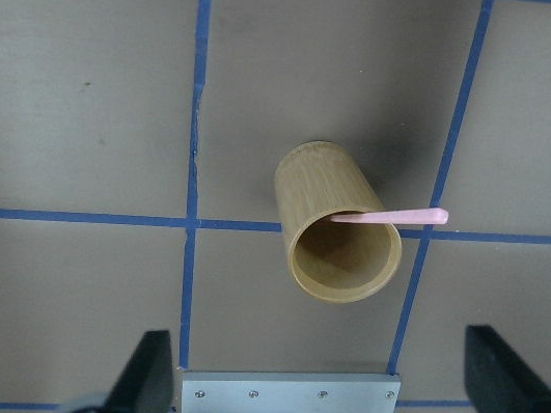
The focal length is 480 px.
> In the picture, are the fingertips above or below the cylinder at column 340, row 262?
below
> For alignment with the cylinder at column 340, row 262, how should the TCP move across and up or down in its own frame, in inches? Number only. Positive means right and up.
(+1.4, -1.7)
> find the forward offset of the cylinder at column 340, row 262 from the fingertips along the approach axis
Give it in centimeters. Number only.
21.6
